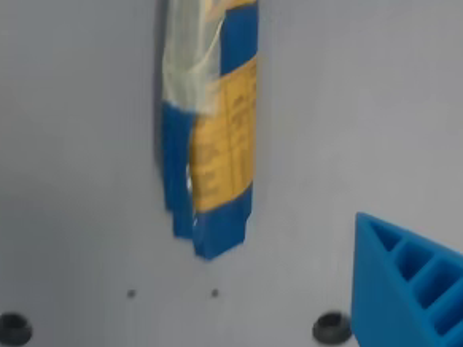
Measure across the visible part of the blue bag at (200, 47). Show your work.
Actual size ≈ 3.5 cm
Endpoints: (165, 45), (257, 52)
Size in pixels = √((257 − 165)² + (52 − 45)²) = 92 px
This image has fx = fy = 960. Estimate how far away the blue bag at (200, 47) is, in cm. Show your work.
Distance from the camera = focal length × actual size / size in pixels = 960 × 3.5 / 92 = 36.5 cm
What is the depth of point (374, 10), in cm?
36.2
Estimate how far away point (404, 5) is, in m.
0.361
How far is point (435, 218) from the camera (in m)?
0.400
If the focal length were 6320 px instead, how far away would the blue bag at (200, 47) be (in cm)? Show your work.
Distance from the camera = focal length × actual size / size in pixels = 6320 × 3.5 / 92 = 240.4 cm
